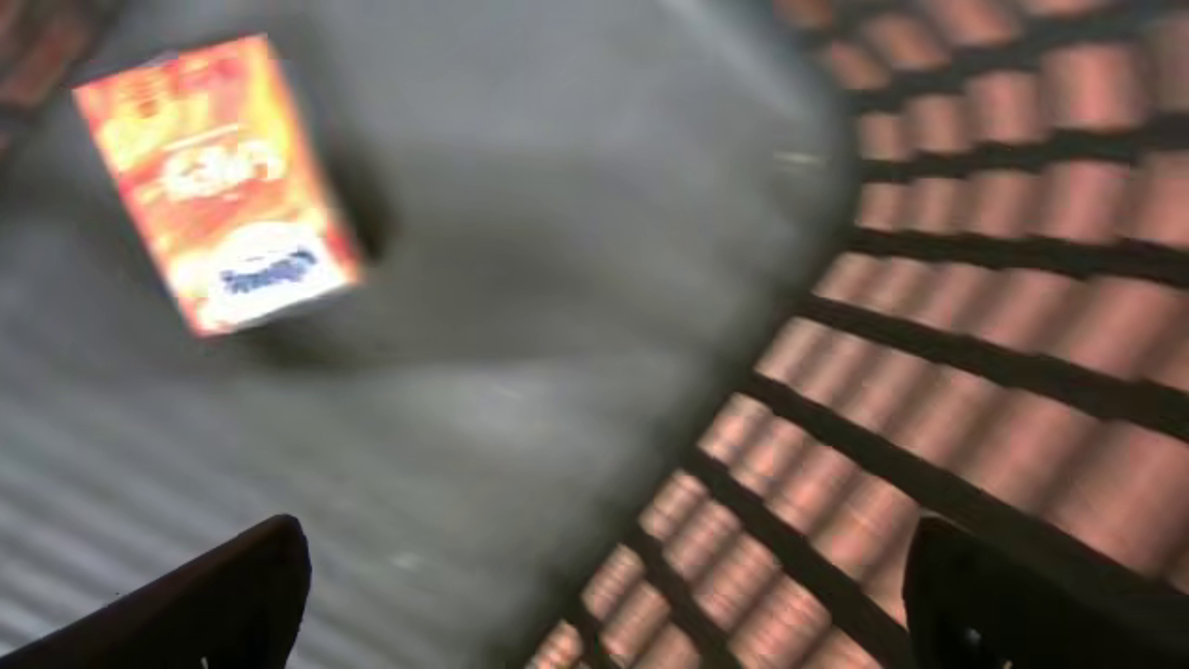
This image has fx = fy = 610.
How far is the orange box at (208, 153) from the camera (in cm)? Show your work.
Actual size ~ 7.4 cm
Opposite edges: (167, 58), (277, 310)
Apparent size = sqrt((277 - 167)**2 + (310 - 58)**2) = 275 px
Distance = focal length * actual size / apparent size = 610 * 7.4 / 275 = 16.4 cm
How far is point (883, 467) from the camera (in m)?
0.169
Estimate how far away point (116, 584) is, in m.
0.208
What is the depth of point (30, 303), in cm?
18.5
